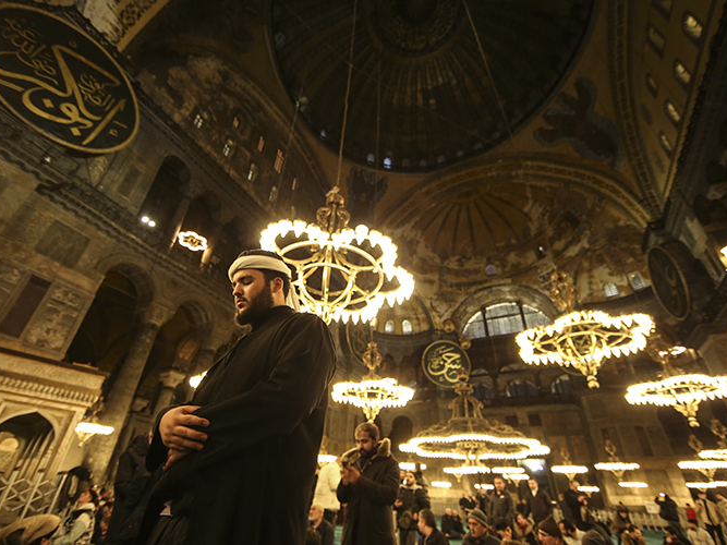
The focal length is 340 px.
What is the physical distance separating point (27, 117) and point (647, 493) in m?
20.0

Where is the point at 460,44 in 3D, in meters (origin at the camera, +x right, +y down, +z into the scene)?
(3.97, -9.42, 14.18)

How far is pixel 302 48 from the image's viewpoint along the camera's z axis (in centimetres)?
1288

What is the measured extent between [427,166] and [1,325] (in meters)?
15.8

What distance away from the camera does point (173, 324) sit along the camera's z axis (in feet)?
33.5

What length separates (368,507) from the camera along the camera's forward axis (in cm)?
264

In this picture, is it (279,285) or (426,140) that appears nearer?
(279,285)

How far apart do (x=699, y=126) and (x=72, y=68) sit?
12.9m

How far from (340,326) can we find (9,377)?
35.1 feet

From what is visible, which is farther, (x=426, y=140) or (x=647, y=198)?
(x=426, y=140)

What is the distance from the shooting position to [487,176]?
16002 mm

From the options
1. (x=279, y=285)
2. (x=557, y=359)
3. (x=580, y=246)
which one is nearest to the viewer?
(x=279, y=285)

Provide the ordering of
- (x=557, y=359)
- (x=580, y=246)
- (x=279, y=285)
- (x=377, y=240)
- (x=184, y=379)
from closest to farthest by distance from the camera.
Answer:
(x=279, y=285) < (x=377, y=240) < (x=557, y=359) < (x=184, y=379) < (x=580, y=246)

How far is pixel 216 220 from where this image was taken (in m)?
10.1

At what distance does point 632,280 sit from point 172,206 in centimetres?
1711

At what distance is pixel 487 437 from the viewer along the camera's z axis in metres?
8.07

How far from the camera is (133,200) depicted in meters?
7.53

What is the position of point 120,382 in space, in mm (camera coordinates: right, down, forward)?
(-4966, 2235, 6812)

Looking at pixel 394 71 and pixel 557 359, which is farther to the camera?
pixel 394 71

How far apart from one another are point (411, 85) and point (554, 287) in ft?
40.1

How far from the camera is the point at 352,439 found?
14.2 m

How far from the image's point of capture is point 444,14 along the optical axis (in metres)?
14.0

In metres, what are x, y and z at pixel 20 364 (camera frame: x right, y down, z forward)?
(-5.32, 1.43, 5.13)
